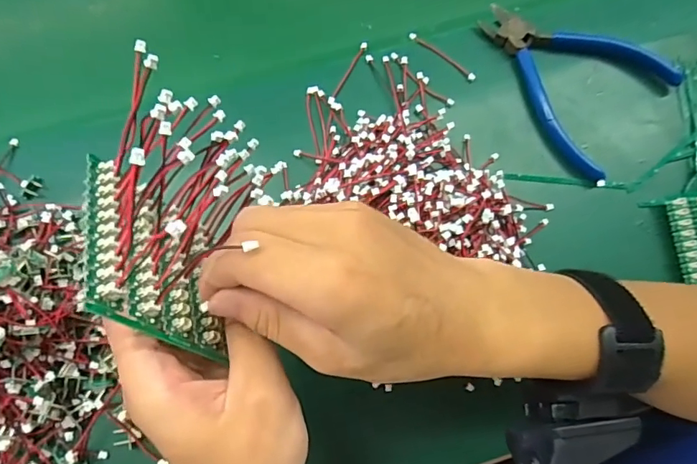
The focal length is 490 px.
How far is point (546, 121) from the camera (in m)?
0.34
